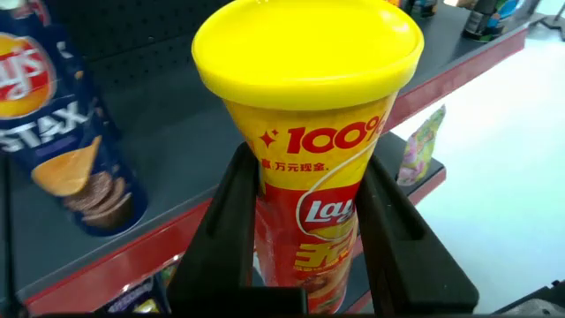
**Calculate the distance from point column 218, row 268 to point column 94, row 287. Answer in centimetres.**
24.0

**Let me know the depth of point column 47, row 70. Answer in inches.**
6.4

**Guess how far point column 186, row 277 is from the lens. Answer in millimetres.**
67

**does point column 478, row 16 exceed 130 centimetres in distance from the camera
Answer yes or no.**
no

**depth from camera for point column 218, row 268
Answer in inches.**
2.7

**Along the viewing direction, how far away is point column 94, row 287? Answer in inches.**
9.5

